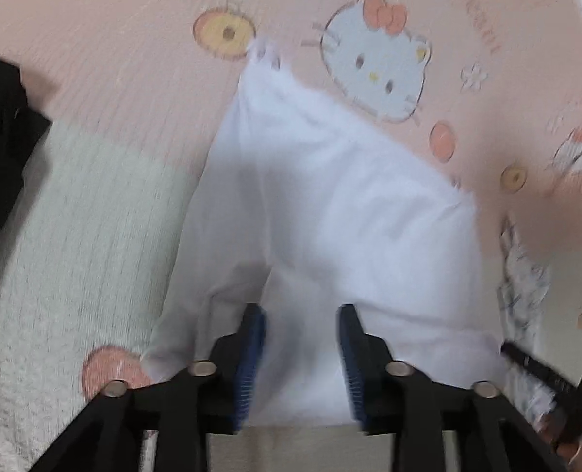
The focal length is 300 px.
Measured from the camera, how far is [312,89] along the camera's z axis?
0.324 meters

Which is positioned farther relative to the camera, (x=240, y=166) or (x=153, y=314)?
(x=240, y=166)

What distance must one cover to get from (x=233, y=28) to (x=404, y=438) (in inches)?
14.66

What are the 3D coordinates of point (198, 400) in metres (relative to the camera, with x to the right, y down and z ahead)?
(-0.024, 0.043, 0.067)

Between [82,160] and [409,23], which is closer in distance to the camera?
[82,160]

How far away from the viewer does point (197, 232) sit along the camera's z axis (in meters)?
0.206

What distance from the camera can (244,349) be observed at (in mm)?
92

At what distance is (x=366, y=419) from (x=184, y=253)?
0.162m

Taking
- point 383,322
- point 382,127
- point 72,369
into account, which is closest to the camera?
point 72,369

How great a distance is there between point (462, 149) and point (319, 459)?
1.635ft

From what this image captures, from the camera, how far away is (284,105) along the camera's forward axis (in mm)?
294

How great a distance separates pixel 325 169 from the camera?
29.4 centimetres

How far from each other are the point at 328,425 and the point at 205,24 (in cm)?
41.1

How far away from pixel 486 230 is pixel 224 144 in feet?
1.519

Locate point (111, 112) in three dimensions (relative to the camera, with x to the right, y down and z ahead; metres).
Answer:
(-0.147, -0.099, 0.199)

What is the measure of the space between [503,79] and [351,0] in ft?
0.966

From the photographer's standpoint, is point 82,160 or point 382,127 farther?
point 382,127

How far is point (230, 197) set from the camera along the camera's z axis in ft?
0.756

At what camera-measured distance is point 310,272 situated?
24.3 centimetres

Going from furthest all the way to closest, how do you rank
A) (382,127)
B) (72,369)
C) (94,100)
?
1. (382,127)
2. (94,100)
3. (72,369)

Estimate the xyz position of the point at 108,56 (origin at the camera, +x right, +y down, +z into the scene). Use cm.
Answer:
(-17.4, -16.7, 20.8)

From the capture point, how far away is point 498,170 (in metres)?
0.474

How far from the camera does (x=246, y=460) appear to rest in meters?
0.168
